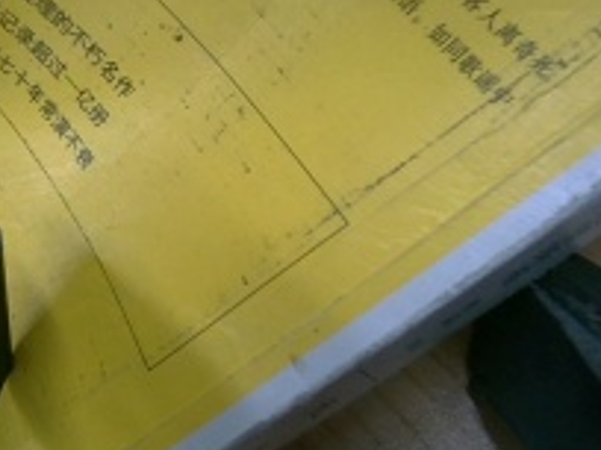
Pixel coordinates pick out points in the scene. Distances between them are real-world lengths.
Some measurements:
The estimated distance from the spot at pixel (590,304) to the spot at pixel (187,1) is 63 mm.
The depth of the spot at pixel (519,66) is 78 mm.
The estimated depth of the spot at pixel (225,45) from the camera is 90 mm.
